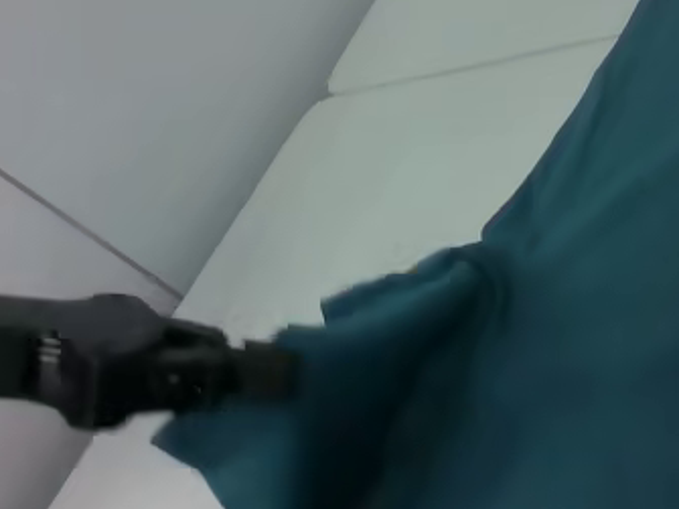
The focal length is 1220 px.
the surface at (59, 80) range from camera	84 cm
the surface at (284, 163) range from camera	85 cm
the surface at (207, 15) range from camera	89 cm
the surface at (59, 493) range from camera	82 cm
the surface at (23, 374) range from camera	46 cm
